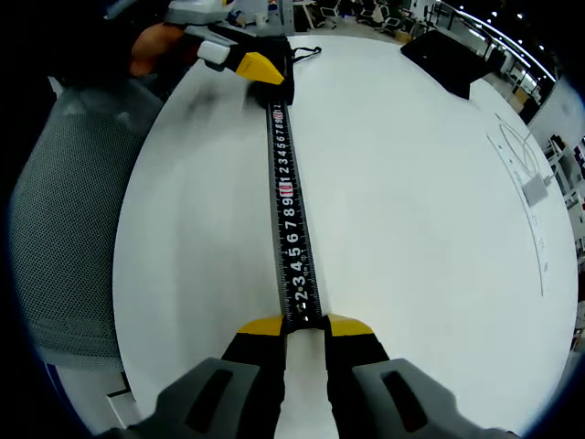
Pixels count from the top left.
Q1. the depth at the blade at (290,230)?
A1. The depth is 136 millimetres.

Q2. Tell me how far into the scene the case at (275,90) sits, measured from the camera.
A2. About 185 millimetres.

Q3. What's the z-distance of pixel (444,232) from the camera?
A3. About 141 millimetres from the camera.

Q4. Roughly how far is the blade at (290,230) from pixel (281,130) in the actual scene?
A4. 106 millimetres or so.

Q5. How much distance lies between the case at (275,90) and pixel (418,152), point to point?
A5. Best guess: 176 millimetres.

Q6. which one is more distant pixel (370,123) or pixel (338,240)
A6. Looks like pixel (370,123).

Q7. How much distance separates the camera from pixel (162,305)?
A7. About 127 millimetres from the camera.

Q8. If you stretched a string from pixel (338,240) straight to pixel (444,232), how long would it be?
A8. Roughly 103 millimetres.

